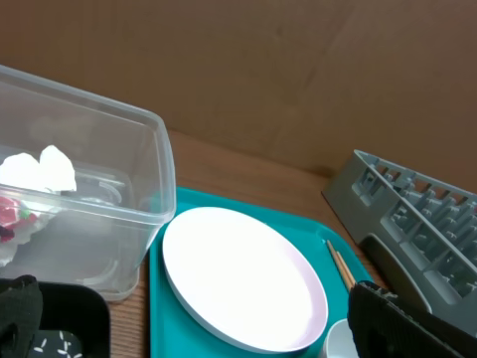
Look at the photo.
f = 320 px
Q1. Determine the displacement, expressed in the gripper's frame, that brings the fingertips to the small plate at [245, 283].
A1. Right by 0.052 m; down by 0.176 m; forward by 0.187 m

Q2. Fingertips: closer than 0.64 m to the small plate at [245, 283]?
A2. Yes

